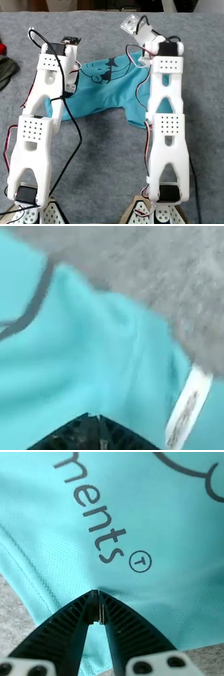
Prompt: What's the camera's distance to the spot at <166, 291>?
Response: 171 mm.

Prompt: Where along the depth axis is the spot at <195, 247>, counting from the camera?
Response: 174 mm.

Prompt: Guess how far the spot at <127, 263> is from the lens.
Response: 165 mm.

Prompt: The spot at <112, 429> vs the spot at <168, 241>, which is nearer the lens?
Response: The spot at <112, 429>.

